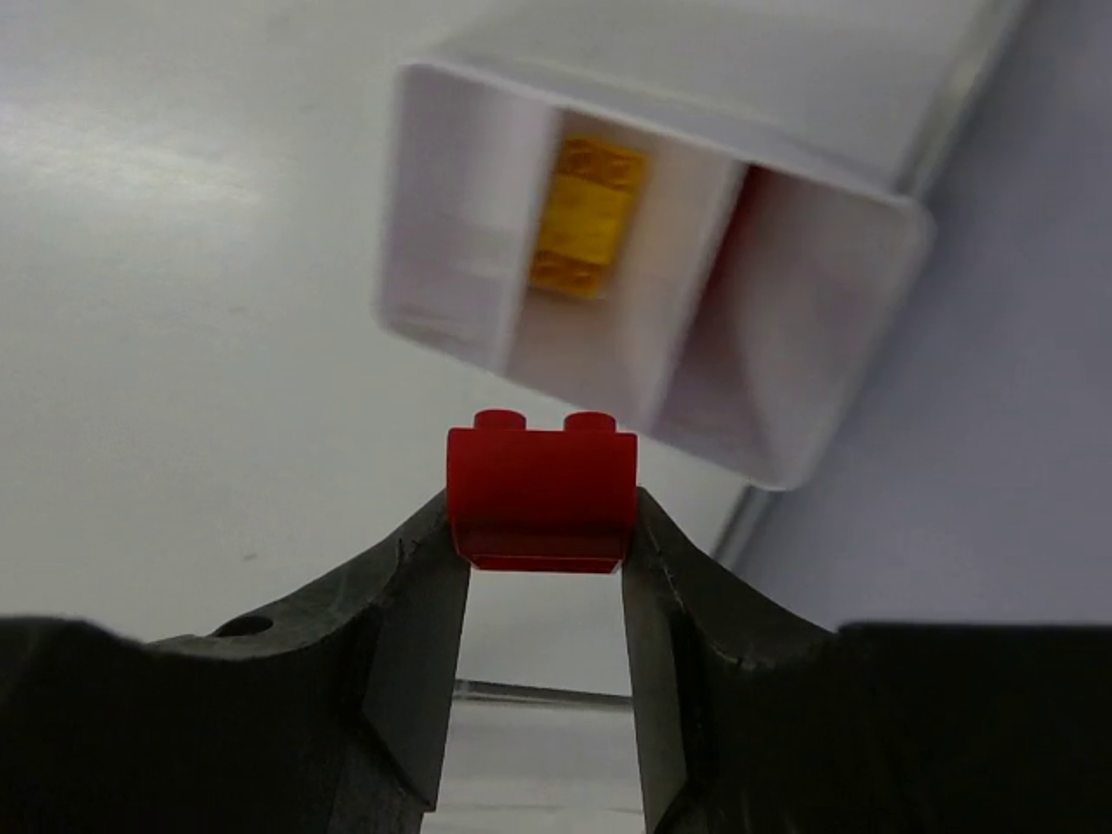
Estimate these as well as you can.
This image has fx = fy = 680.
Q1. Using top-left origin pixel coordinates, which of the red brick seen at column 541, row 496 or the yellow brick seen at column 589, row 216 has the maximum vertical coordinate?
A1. the red brick

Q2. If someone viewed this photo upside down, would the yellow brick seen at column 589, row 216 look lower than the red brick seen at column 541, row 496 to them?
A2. yes

